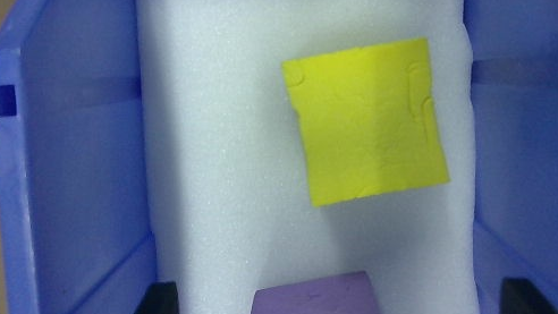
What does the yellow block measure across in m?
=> 0.055 meters
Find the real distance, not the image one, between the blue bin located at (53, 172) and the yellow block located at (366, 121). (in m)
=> 0.120 meters
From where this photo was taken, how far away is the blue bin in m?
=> 0.189 meters
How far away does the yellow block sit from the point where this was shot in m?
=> 0.214 meters
